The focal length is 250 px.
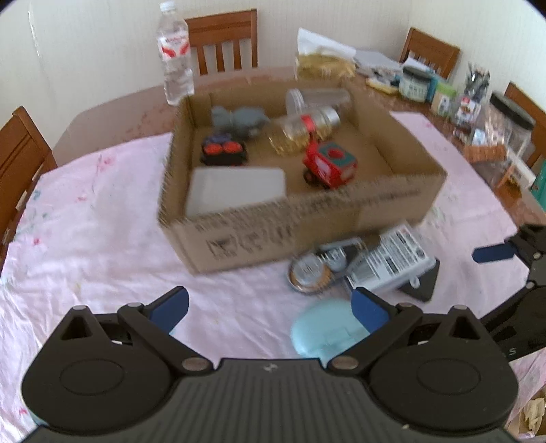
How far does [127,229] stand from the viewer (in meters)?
0.253

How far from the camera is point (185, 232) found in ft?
0.557

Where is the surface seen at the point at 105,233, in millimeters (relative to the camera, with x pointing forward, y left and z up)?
(248, 188, -5)

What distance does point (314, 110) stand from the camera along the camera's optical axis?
0.967 ft

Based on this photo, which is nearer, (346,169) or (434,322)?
(434,322)

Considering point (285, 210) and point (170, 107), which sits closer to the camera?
point (285, 210)

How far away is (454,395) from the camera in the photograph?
3.6 centimetres

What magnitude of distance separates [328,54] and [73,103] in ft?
4.240

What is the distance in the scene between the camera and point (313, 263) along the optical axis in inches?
8.35

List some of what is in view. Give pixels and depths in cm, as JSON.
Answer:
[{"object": "grey toy", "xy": [239, 118], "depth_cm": 29.5}, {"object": "red toy train", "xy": [329, 165], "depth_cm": 22.2}, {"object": "gold-filled jar", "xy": [304, 130], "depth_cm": 27.8}, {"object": "tissue pack", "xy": [322, 65], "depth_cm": 45.3}, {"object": "cardboard box", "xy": [307, 218], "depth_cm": 19.1}, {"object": "white labelled box", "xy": [389, 261], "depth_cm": 20.4}]

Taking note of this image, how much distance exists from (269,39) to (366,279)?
127.8 cm

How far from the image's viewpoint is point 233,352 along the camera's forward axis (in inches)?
7.19

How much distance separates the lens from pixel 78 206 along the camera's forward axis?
27.7 cm

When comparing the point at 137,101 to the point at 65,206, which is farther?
the point at 137,101

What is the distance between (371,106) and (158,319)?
33.6 centimetres

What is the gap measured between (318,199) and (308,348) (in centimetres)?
10.7

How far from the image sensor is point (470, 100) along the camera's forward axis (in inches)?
14.02

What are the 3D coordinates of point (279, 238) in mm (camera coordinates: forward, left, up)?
(202, -8, -7)
